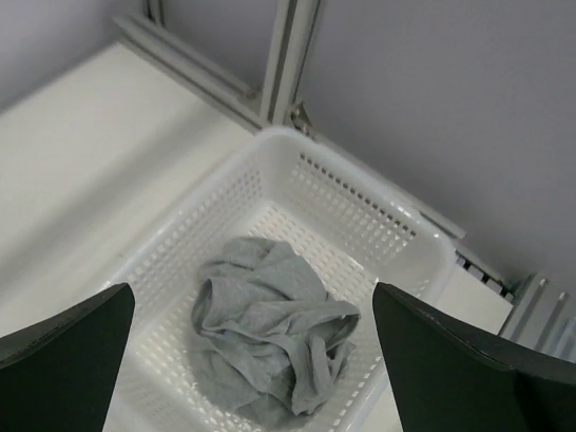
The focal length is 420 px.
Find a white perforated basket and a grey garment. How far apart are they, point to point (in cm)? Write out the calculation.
White perforated basket: pixel (288, 188), depth: about 53.9 cm
Grey garment: pixel (271, 350), depth: about 40.5 cm
Offset across the image: about 17.8 cm
Depth offset = 53.9 - 40.5 = 13.4 cm
Total distance = sqrt(offset across the image^2 + depth offset^2) = sqrt(17.8^2 + 13.4^2) = 22.3 cm
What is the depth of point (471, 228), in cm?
56.8
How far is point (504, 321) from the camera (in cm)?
53.6
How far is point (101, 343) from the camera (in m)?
0.121
